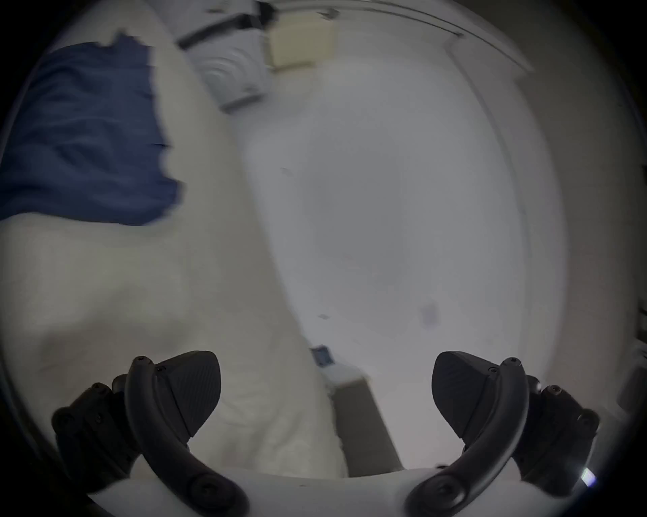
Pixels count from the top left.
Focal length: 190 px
Input: Please report the distance between the lens and the spot at pixel 357,136.
A: 45.0 inches B: 21.9 inches C: 92.5 inches
Output: A
Input: depth of the spot at pixel 342,402
A: 42.9 inches B: 62.6 inches C: 91.4 inches
Output: A
Input: How far back from the lens is the spot at pixel 401,407?
A: 93.8 inches B: 54.0 inches C: 163.2 inches D: 31.0 inches
Output: B
